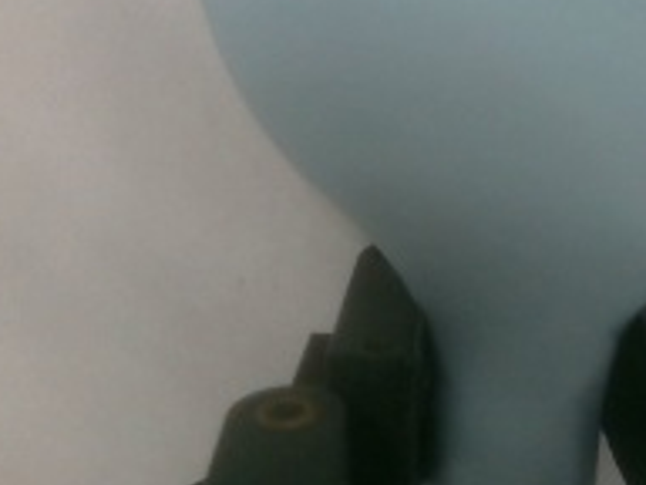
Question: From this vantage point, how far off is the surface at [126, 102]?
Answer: 0.111m, roughly.

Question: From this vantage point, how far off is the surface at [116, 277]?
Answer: 0.117m, roughly.

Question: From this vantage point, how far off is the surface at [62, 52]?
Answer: 0.111m, roughly.

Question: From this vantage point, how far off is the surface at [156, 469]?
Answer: 0.124m, roughly.

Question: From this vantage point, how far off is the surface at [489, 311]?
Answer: 0.076m, roughly.

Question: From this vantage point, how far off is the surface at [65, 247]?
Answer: 0.117m, roughly.

